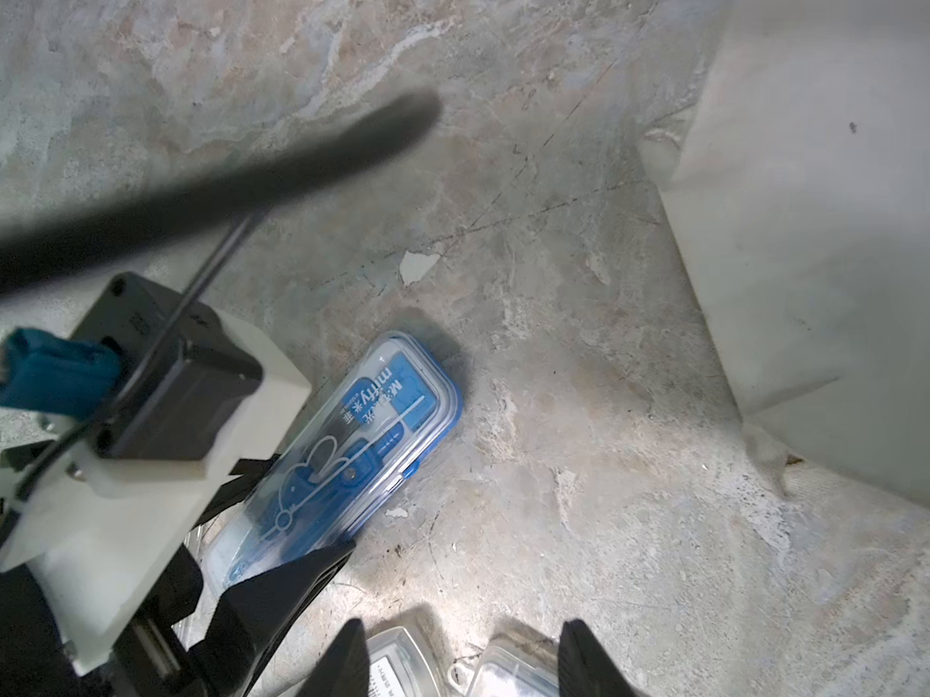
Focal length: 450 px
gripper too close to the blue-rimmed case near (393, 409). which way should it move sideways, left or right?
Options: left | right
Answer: right
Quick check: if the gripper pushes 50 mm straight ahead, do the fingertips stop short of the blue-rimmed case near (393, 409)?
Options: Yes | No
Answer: Yes
